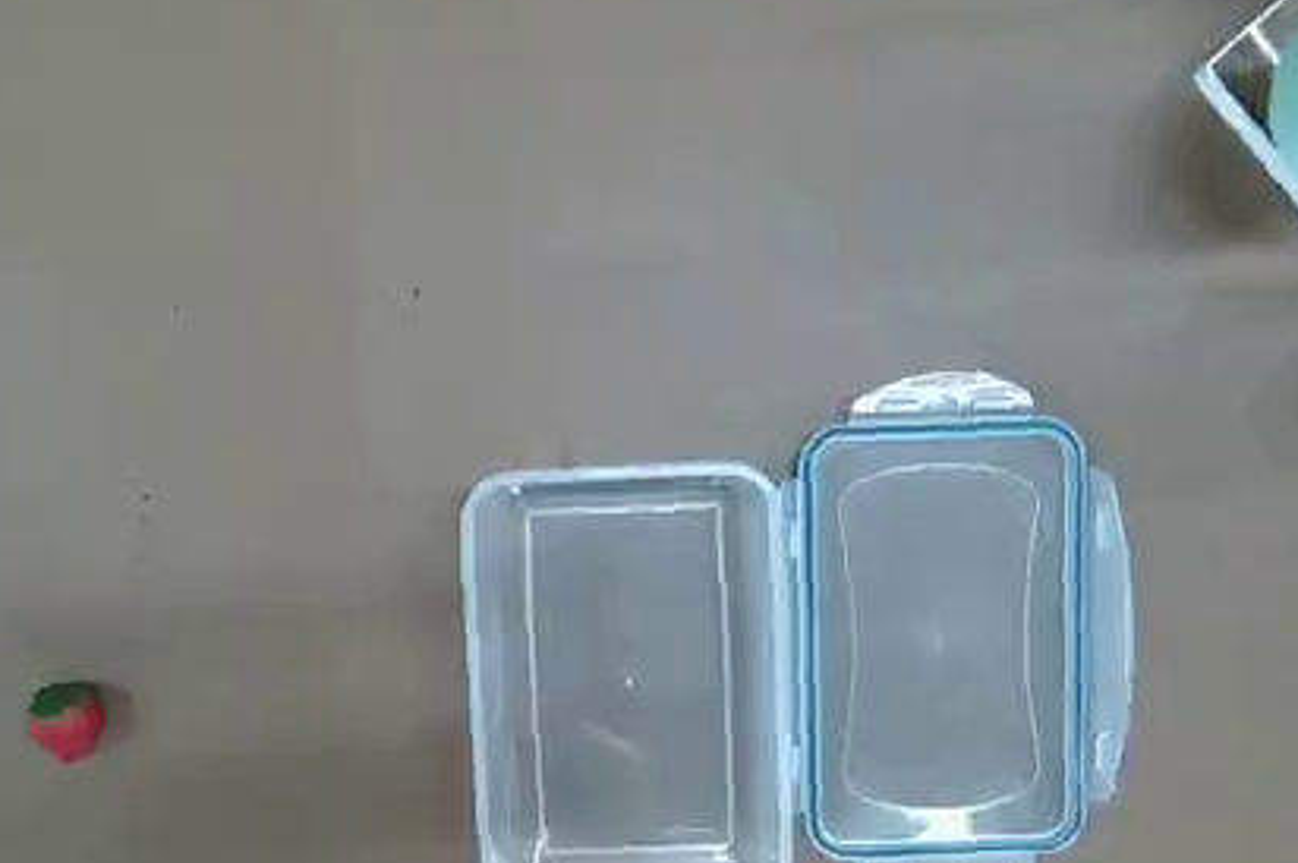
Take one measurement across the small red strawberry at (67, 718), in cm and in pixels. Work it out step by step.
Physical size ≈ 3.7 cm
Endpoints: (67, 681), (67, 763)
Apparent size = 763 - 681 = 82 px
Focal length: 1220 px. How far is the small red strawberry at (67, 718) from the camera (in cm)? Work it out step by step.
Depth = focal length · physical size / apparent size = 1220 · 3.7 / 82 = 55.0 cm
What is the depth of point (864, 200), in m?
0.542
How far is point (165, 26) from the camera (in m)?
0.535
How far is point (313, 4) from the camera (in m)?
0.534
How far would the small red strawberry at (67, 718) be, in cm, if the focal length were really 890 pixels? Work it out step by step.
Depth = focal length · physical size / apparent size = 890 · 3.7 / 82 = 40.2 cm
